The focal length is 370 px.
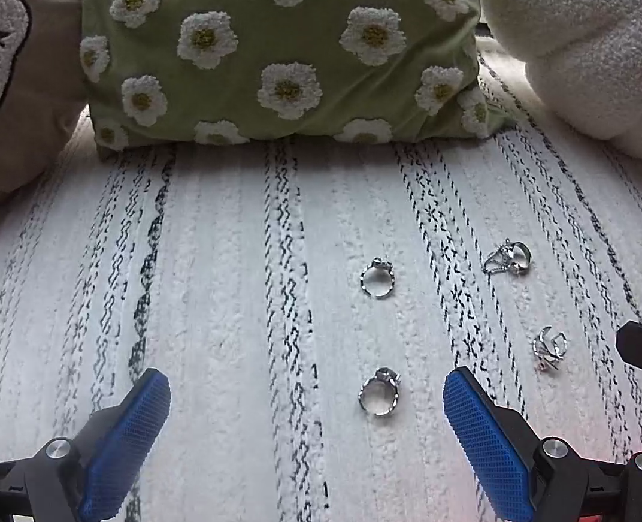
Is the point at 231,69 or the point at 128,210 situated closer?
the point at 231,69

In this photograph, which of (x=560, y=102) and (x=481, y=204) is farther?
(x=560, y=102)

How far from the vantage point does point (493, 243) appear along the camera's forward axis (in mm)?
244

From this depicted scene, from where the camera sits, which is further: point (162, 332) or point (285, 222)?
point (285, 222)

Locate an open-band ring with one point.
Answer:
(549,347)

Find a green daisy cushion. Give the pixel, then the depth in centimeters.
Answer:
(279, 5), 20.9 centimeters

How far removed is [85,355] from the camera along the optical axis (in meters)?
0.20

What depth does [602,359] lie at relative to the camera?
0.19 metres

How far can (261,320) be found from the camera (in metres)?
0.22

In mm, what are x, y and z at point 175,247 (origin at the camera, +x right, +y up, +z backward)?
(-103, 10, -248)

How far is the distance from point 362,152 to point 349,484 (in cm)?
24.3

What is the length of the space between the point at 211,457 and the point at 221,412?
2.7 centimetres

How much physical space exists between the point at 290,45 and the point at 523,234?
0.22 m

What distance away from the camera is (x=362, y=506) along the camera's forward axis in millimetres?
158

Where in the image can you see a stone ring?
(507,258)

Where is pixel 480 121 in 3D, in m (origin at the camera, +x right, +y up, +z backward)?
(0.142, 0.123, -0.288)

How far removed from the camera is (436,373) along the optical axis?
19.6cm

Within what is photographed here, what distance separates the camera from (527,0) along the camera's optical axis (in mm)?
238

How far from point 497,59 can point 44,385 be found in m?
0.60

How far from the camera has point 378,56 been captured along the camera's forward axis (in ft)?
0.77

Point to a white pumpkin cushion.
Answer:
[596, 11]
